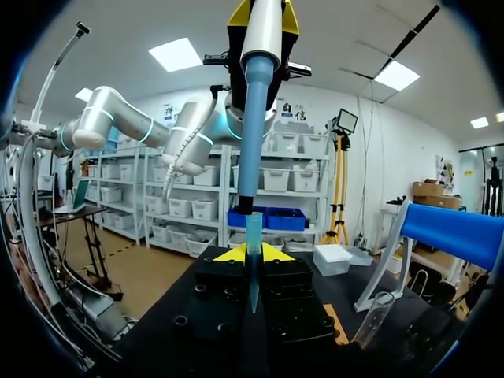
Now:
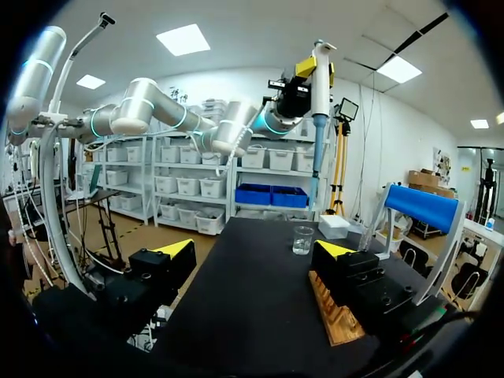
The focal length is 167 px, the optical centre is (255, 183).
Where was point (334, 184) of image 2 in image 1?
[334, 204]
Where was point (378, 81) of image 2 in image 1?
[376, 91]
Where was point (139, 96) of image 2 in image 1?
[98, 106]
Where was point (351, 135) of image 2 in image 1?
[351, 150]
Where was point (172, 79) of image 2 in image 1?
[168, 97]
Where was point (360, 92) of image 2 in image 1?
[358, 104]
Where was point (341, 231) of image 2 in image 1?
[341, 264]
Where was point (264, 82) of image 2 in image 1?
hidden
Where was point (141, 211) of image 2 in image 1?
[133, 230]
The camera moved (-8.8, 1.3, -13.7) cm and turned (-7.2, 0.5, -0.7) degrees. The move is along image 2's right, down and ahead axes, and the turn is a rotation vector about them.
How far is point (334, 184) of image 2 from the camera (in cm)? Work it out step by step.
In image 1: (334, 204)
Lens distortion: too large to triangulate
Estimated depth ≈ 176.9 cm
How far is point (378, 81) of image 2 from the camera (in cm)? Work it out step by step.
In image 1: (376, 91)
Lens distortion: too large to triangulate
Estimated depth ≈ 185.0 cm
